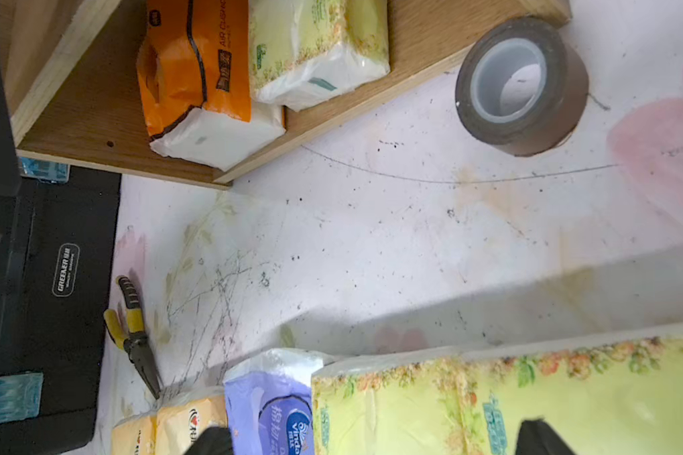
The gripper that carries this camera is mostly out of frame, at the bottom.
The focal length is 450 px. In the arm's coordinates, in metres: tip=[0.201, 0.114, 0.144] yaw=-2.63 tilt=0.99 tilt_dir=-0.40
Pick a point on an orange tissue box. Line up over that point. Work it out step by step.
Orange tissue box: at (195, 41)
Spot straight below the gripper: (539, 399)
Error right in the picture: about -0.199 m
Error up in the picture: about 0.192 m
Picture right, in the arm's axes = (cos(yaw), sin(yaw)) = (cos(-2.63), sin(-2.63)) = (-0.872, -0.490)
Picture up, in the arm's axes = (-sin(yaw), cos(yaw)) = (0.490, -0.872)
Move = error right * picture right + error up * picture up = -0.199 * (-0.872, -0.490) + 0.192 * (0.490, -0.872) = (0.268, -0.070) m
Goal = tip + move = (0.201, 0.114) + (0.268, -0.070) = (0.469, 0.044) m
Length of the move = sqrt(0.268^2 + (-0.070)^2) = 0.277 m
Lined up before moving (within 0.02 m)? 0.277 >= 0.02, so no
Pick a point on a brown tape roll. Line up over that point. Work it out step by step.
Brown tape roll: at (518, 86)
Spot straight below the gripper: (539, 399)
Error right in the picture: about -0.015 m
Error up in the picture: about 0.129 m
Picture right, in the arm's axes = (cos(yaw), sin(yaw)) = (cos(-2.63), sin(-2.63)) = (-0.872, -0.490)
Picture up, in the arm's axes = (-sin(yaw), cos(yaw)) = (0.490, -0.872)
Move = error right * picture right + error up * picture up = -0.015 * (-0.872, -0.490) + 0.129 * (0.490, -0.872) = (0.076, -0.105) m
Goal = tip + move = (0.201, 0.114) + (0.076, -0.105) = (0.277, 0.009) m
Length of the move = sqrt(0.076^2 + (-0.105)^2) = 0.130 m
Lined up before moving (within 0.02 m)? 0.130 >= 0.02, so no
